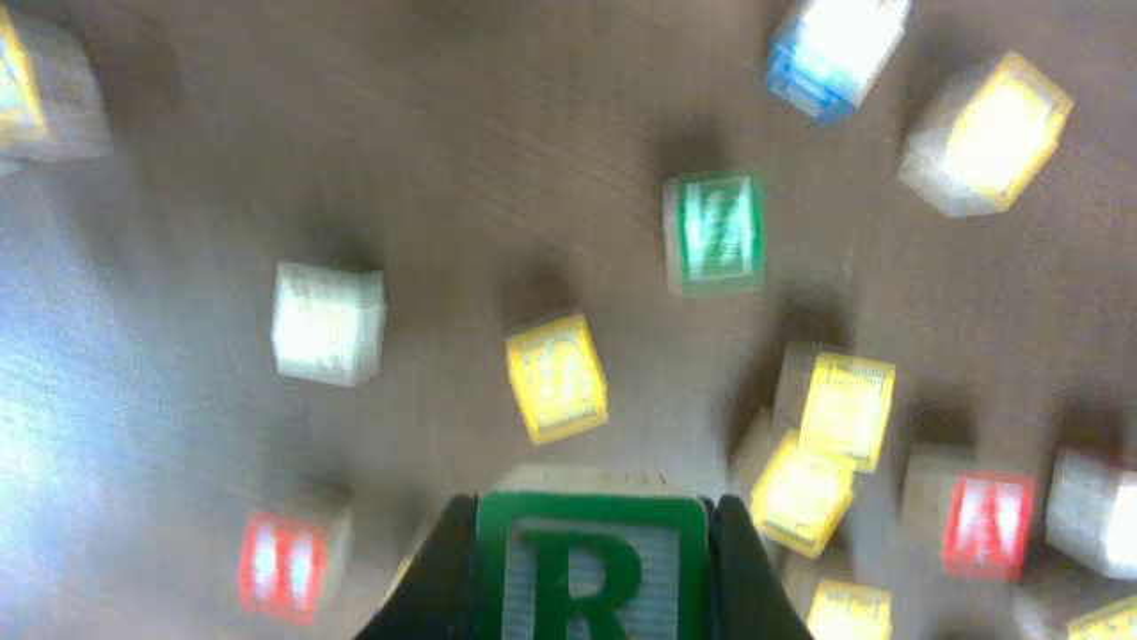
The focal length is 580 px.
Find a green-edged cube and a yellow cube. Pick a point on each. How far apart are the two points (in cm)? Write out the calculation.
Green-edged cube: pixel (594, 557), depth: about 6.9 cm
Yellow cube: pixel (551, 352), depth: about 20.8 cm
Gap in the image plane: about 1.8 cm
Depth gap = 20.8 - 6.9 = 13.9 cm
Distance = sqrt(gap in the image plane^2 + depth gap^2) = sqrt(1.8^2 + 13.9^2) = 14.0 cm
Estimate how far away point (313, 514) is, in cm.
23.7
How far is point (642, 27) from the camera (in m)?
0.223
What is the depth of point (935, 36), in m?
0.223
